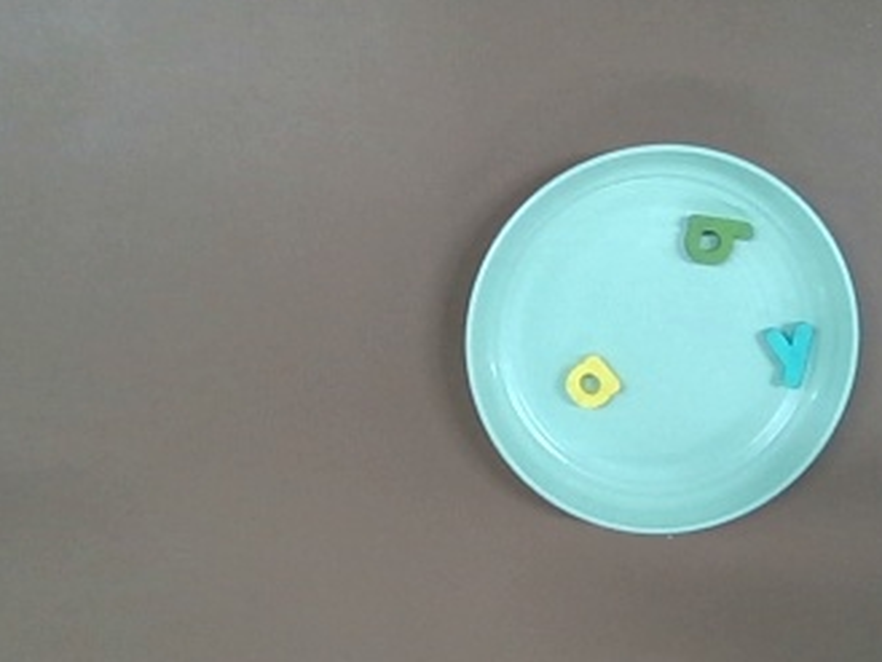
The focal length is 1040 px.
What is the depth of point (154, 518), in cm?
57.0
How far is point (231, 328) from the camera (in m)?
0.551
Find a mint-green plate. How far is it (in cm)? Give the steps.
Pixel: (701, 435)
Edge pixels: (467, 339), (856, 339)
Span in the image = 856 - 467 = 389 px
Real span: about 19.8 cm
Depth = focal length * real span / span in the image = 1040 * 19.8 / 389 = 52.9 cm
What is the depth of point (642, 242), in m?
0.533
